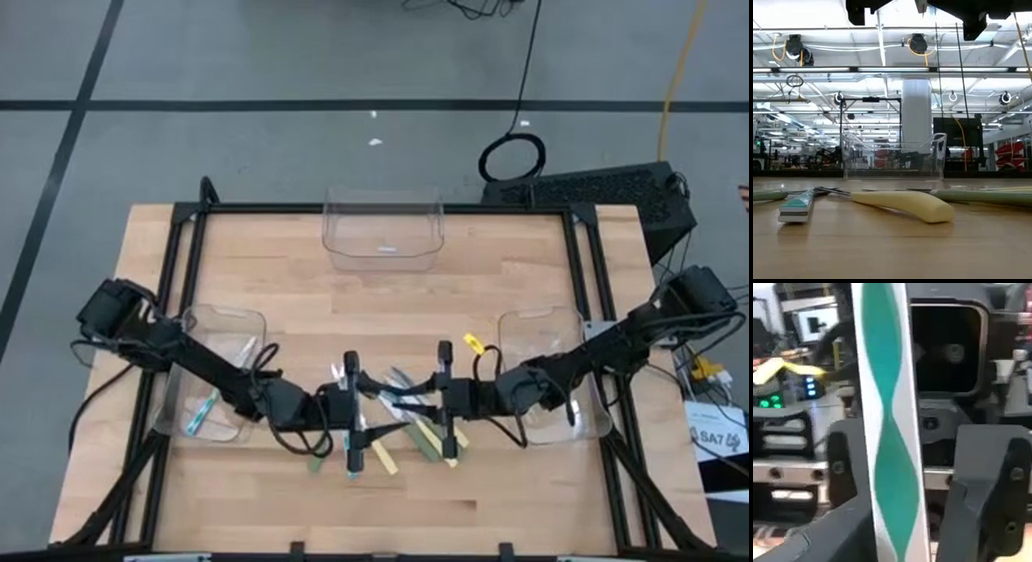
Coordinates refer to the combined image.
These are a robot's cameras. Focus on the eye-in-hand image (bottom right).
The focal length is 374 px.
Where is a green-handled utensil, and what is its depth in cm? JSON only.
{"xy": [891, 463], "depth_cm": 7.6}
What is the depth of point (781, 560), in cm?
6.3
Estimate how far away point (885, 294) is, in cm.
7.1
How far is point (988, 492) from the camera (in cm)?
12.9
